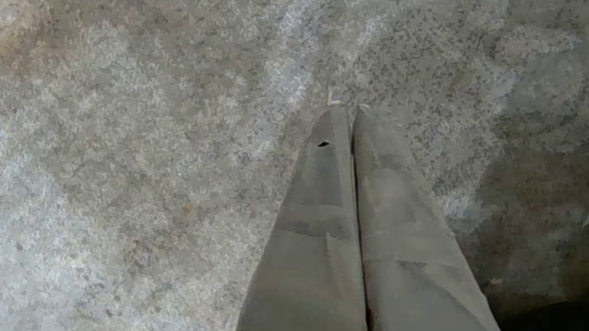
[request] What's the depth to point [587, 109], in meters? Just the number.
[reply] 0.469
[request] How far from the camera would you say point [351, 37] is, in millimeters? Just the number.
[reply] 460
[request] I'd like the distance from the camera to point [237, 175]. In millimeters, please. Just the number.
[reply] 500
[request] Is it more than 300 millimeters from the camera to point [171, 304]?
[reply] Yes
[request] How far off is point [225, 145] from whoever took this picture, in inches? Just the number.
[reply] 19.4
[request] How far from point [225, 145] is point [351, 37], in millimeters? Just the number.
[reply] 149
